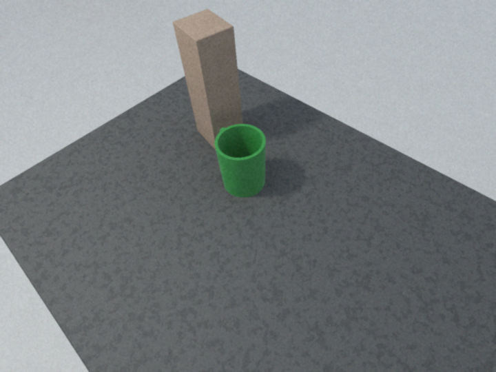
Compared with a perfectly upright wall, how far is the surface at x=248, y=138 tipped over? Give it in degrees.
2
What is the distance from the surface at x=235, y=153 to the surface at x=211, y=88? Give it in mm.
113
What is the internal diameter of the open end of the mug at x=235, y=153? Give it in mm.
67
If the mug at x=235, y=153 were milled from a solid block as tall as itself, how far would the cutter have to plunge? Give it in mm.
87
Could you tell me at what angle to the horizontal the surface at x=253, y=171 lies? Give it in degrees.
88
